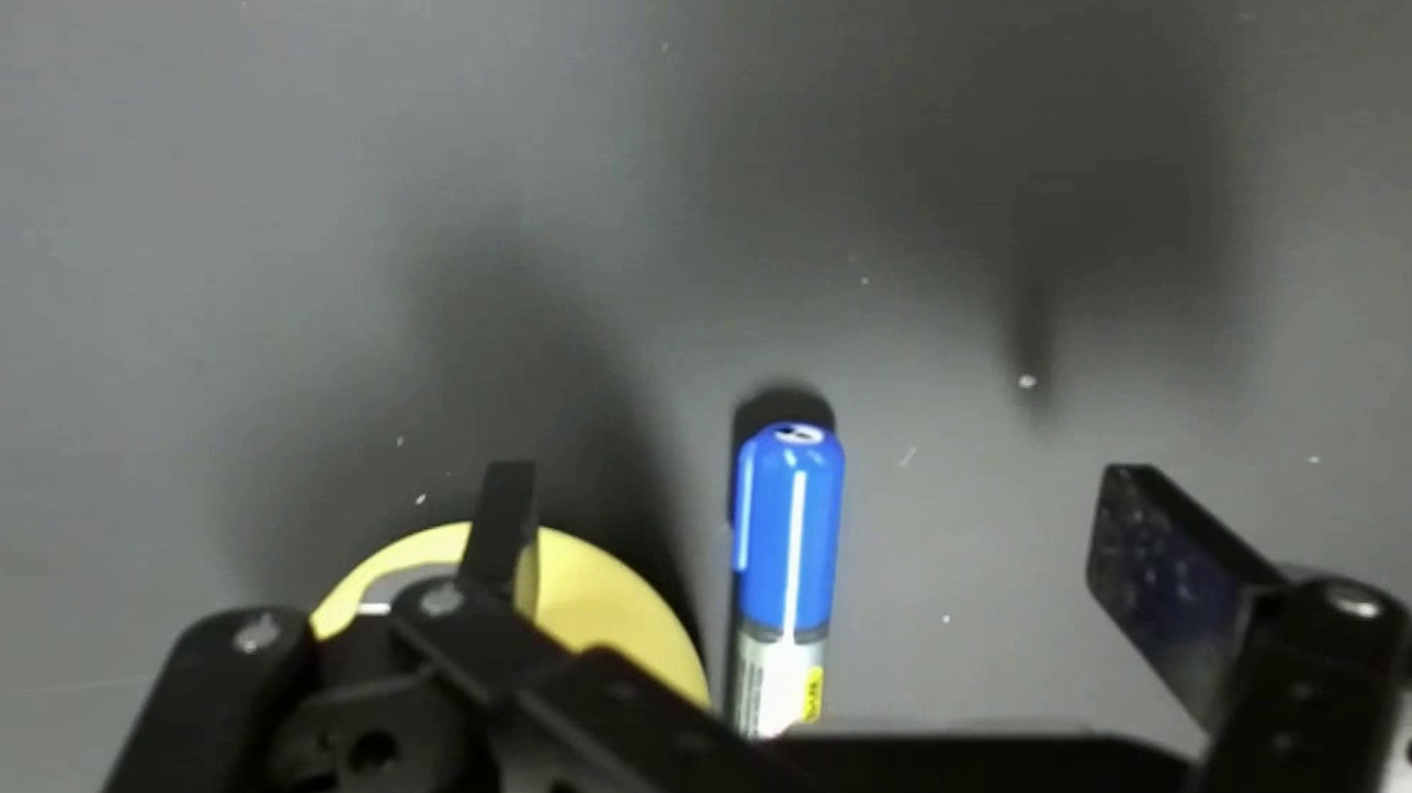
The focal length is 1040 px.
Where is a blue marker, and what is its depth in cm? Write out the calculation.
Position in the image: (788, 460)
Edges: (738, 578), (834, 582)
Size in pixels = sqrt((834 - 738)**2 + (582 - 578)**2) = 96 px
Actual size ~ 1.9 cm
Depth = focal length * actual size / size in pixels = 1040 * 1.9 / 96 = 20.6 cm
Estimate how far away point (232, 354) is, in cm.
21.1
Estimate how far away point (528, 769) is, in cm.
9.2
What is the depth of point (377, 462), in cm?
21.6
